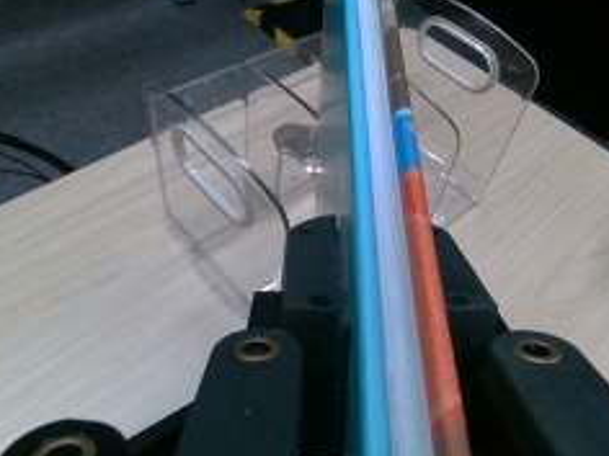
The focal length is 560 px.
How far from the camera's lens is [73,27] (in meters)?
1.785

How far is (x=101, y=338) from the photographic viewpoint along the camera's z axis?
39.4 centimetres

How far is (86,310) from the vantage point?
40.7 cm

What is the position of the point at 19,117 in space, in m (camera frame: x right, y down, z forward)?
(-0.756, -0.295, 1.504)

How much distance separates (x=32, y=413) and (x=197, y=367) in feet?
0.348

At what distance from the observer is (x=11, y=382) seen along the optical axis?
1.211ft

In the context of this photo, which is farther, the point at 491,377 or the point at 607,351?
the point at 607,351

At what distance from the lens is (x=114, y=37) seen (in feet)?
5.816

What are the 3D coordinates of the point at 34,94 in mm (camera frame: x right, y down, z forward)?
(-746, -372, 1568)

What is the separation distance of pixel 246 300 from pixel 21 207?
0.206m

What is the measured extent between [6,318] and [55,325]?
1.39 inches

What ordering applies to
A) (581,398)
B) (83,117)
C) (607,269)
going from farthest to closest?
(83,117) → (607,269) → (581,398)

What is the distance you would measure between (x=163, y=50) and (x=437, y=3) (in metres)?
1.460

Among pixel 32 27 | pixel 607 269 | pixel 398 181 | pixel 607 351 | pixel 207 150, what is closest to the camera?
pixel 398 181

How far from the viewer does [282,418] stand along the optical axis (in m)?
0.061

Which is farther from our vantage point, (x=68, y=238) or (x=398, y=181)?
(x=68, y=238)

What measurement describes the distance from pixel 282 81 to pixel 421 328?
387 millimetres

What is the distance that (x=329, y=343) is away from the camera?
0.268ft

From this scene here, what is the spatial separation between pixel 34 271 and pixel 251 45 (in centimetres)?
152.2

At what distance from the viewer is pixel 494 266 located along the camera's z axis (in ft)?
1.522

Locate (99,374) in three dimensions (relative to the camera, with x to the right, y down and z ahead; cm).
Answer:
(-13.7, 9.9, 37.7)

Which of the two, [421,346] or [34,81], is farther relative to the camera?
[34,81]

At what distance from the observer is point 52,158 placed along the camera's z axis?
55.82 inches
